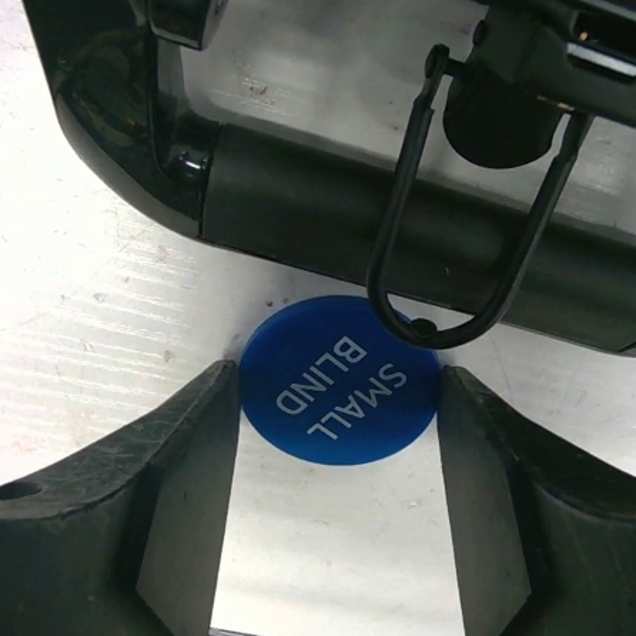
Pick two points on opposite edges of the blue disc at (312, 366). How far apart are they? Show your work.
Actual size: about 4.6 cm
Edge pixels: (260, 325), (409, 442)
Size in pixels = sqrt((409 - 260)^2 + (442 - 325)^2) = 189 px
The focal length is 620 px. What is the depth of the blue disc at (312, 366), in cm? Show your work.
Distance = focal length * actual size / size in pixels = 620 * 4.6 / 189 = 15.1 cm
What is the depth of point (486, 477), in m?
0.098
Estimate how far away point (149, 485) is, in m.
0.081
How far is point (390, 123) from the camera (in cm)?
12.0
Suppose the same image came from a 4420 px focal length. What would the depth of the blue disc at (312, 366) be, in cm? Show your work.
Distance = focal length * actual size / size in pixels = 4420 * 4.6 / 189 = 107.6 cm
